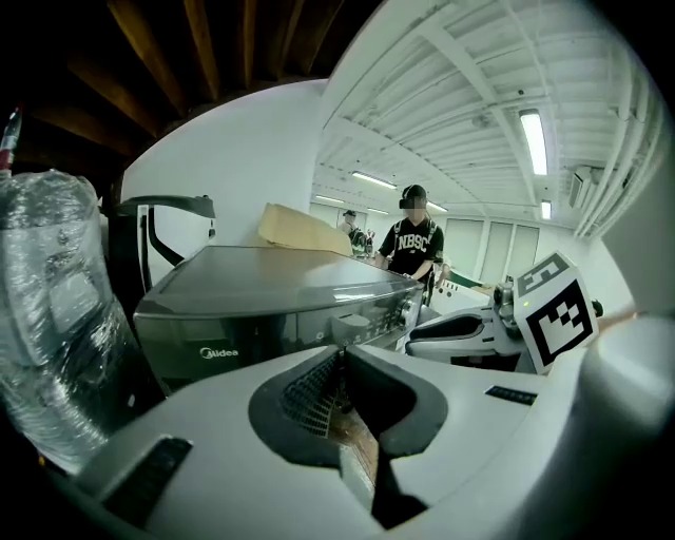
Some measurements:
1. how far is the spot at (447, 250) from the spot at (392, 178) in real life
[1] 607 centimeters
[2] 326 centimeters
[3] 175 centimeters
2
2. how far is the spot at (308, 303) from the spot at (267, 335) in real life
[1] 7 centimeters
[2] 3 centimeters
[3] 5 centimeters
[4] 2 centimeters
1
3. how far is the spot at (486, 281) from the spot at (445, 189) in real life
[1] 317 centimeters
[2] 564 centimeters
1
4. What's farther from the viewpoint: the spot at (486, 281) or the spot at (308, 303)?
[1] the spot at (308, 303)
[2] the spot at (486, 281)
2
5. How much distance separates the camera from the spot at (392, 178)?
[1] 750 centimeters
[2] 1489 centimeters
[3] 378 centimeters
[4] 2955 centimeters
3
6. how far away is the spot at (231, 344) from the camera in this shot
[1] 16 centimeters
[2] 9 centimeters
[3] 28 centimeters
1
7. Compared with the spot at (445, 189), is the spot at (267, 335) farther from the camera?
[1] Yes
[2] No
2
